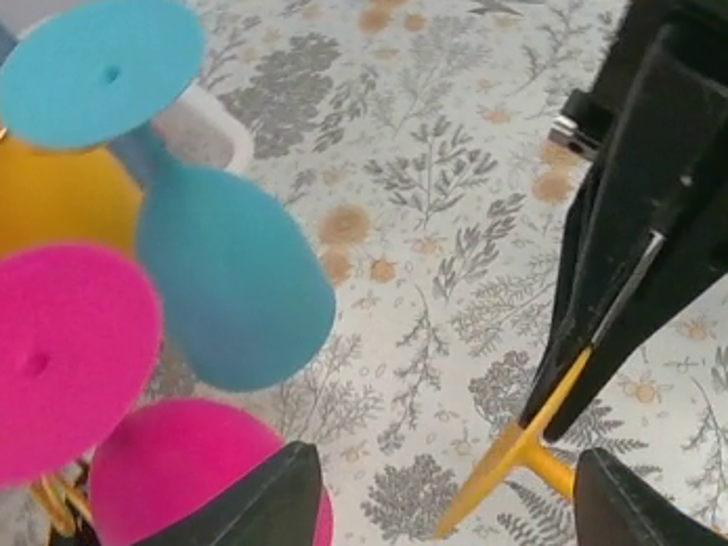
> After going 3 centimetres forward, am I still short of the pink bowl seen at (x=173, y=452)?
Yes.
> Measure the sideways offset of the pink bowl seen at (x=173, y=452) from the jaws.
Probably 9.1 centimetres left.
